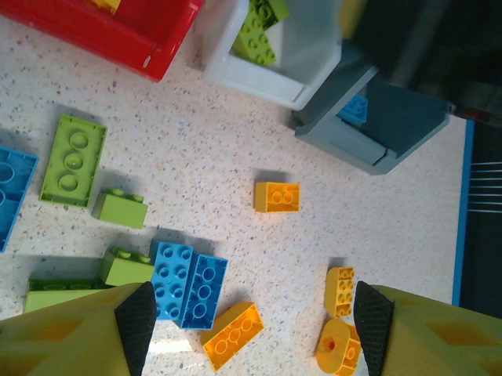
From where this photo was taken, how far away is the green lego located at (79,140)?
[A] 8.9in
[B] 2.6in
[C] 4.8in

[A] 8.9in

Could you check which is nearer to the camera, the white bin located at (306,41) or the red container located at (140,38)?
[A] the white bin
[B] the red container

[B] the red container

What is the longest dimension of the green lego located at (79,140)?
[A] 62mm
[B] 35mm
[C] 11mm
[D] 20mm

[A] 62mm

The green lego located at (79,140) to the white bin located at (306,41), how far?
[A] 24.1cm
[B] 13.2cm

[A] 24.1cm

